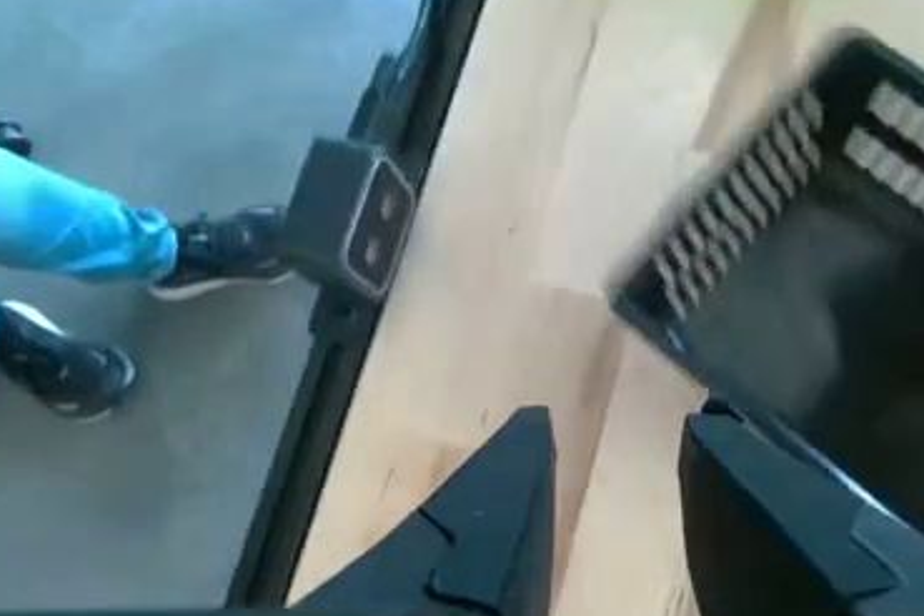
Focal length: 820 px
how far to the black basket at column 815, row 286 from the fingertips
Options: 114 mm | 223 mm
223 mm

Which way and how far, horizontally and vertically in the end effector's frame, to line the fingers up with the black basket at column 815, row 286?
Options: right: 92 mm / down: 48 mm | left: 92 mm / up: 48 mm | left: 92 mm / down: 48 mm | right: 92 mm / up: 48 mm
right: 92 mm / down: 48 mm

